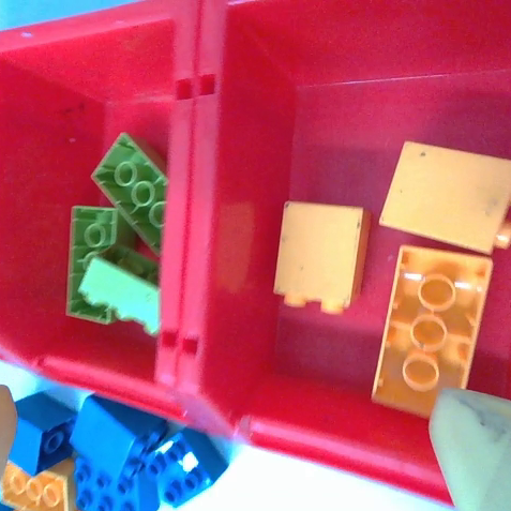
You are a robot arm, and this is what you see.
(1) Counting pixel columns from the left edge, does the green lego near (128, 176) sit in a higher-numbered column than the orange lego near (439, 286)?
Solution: No
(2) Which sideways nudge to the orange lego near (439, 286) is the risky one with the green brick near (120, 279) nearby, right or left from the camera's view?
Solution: Left
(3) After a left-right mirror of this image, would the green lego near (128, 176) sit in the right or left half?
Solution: Right
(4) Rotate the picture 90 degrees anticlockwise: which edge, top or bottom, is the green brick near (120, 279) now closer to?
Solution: Bottom
